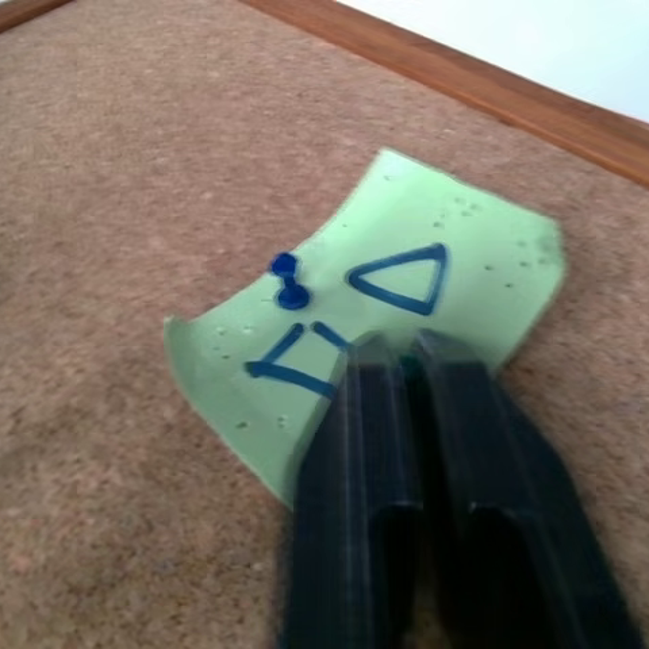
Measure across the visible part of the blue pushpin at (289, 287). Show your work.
True size ≈ 1.2 cm
Endpoints: (279, 255), (297, 309)
Size in pixels = √((297 − 279)² + (309 − 255)²) = 57 px
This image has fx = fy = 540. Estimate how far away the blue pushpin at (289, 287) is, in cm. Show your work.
Depth = focal length × true size ÷ size in pixels = 540 × 1.2 ÷ 57 = 11.4 cm
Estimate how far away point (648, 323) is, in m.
0.105
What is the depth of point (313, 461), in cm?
6.9
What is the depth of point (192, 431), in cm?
9.9
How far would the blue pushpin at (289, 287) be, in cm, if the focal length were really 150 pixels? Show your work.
Depth = focal length × true size ÷ size in pixels = 150 × 1.2 ÷ 57 = 3.2 cm
